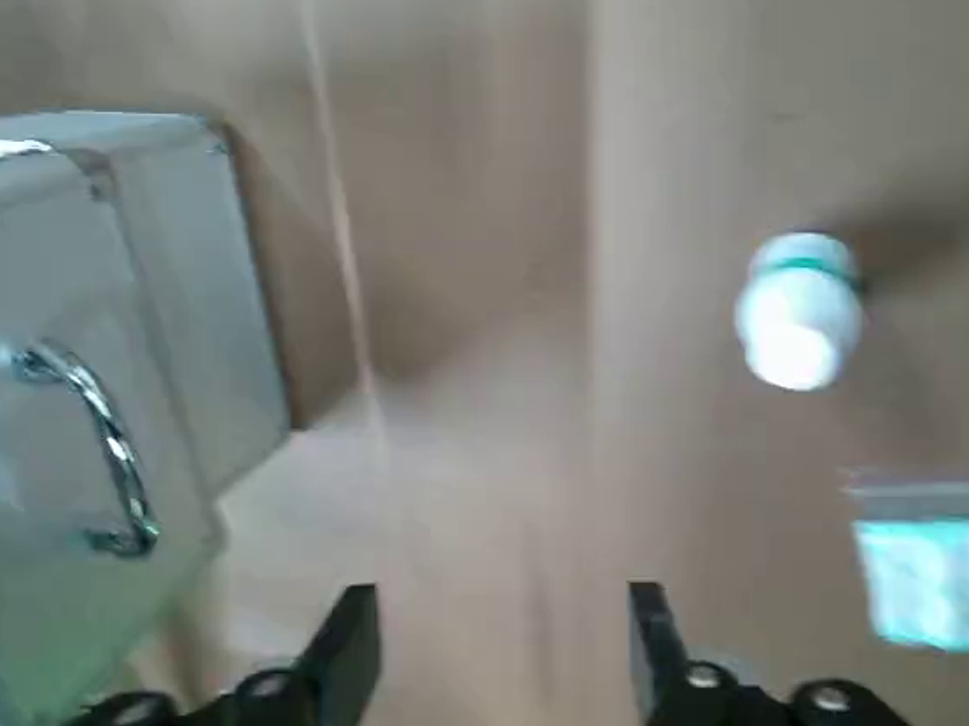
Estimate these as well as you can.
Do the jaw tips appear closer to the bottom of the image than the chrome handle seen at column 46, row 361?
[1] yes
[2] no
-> [1]
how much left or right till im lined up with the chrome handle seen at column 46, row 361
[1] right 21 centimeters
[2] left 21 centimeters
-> [2]
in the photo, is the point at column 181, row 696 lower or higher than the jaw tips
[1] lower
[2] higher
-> [1]
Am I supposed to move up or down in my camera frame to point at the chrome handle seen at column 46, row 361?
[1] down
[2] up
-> [2]
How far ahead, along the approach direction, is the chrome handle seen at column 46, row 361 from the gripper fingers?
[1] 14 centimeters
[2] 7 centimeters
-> [1]
